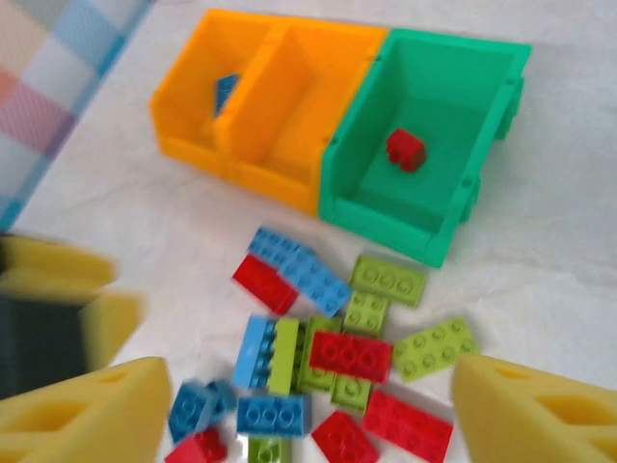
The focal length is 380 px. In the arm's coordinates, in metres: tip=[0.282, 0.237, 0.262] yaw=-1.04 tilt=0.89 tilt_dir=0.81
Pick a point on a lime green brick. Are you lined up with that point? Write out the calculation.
Lime green brick: at (429, 351)
Where the gripper would land if lowered vertically: (407, 383)
Error right in the image ≈ 0.019 m
Error up in the image ≈ 0.023 m
Image right, in the arm's axes = (cos(yaw), sin(yaw)) = (cos(-1.04), sin(-1.04)) = (0.506, -0.862)
Image up, in the arm's axes = (-sin(yaw), cos(yaw)) = (0.862, 0.506)
Move = error right · image right + error up · image up = 0.019 · (0.506, -0.862) + 0.023 · (0.862, 0.506) = (0.029, -0.005) m
Target = tip + move = (0.282, 0.237) + (0.029, -0.005) = (0.311, 0.232) m
Length of the move = √(0.029² + (-0.005)²) = 0.029 m
Lined up (within 0.02 m)? 0.029 ≥ 0.02, so no
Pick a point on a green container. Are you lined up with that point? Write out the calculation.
Green container: at (450, 89)
Where the gripper would land if lowered vertically: (407, 383)
Error right in the image ≈ 0.070 m
Error up in the image ≈ 0.259 m
Image right, in the arm's axes = (cos(yaw), sin(yaw)) = (cos(-1.04), sin(-1.04)) = (0.506, -0.862)
Image up, in the arm's axes = (-sin(yaw), cos(yaw)) = (0.862, 0.506)
Move = error right · image right + error up · image up = 0.070 · (0.506, -0.862) + 0.259 · (0.862, 0.506) = (0.259, 0.071) m
Target = tip + move = (0.282, 0.237) + (0.259, 0.071) = (0.541, 0.308) m
Length of the move = √(0.259² + 0.071²) = 0.269 m
Lined up (within 0.02 m)? 0.269 ≥ 0.02, so no
